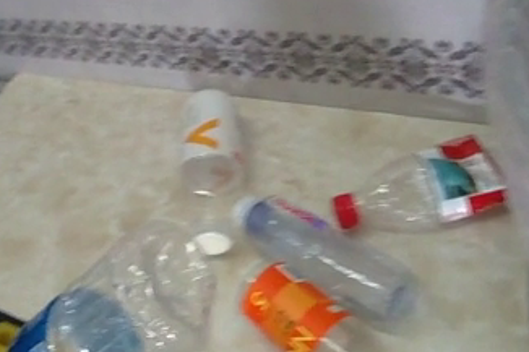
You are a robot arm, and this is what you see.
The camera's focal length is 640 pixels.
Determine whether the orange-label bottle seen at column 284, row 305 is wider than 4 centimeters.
yes
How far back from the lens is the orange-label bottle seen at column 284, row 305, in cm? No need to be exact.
51
